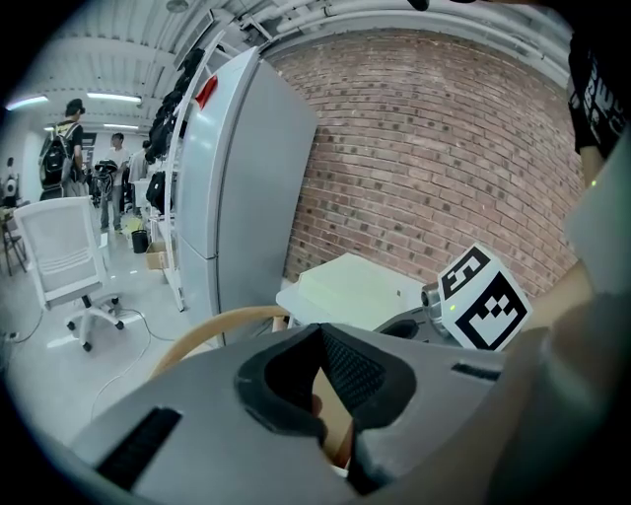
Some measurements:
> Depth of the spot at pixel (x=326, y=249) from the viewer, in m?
0.940 metres
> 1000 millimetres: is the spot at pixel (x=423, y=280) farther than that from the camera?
No
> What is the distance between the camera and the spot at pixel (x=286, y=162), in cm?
69.0 centimetres
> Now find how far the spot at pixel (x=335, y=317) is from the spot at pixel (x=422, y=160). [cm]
83.6 centimetres
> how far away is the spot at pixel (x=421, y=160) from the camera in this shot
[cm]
59.8 centimetres
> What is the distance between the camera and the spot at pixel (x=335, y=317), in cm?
32.2 centimetres
